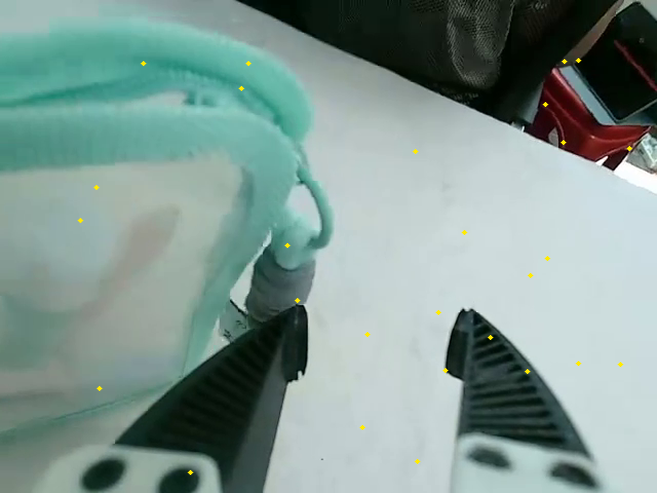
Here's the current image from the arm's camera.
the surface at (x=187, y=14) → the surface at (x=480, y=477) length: 18in
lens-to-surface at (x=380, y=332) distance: 12in
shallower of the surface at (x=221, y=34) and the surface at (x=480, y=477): the surface at (x=480, y=477)
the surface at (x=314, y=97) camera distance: 16in
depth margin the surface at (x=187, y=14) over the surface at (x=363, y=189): 2in
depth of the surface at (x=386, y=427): 11in
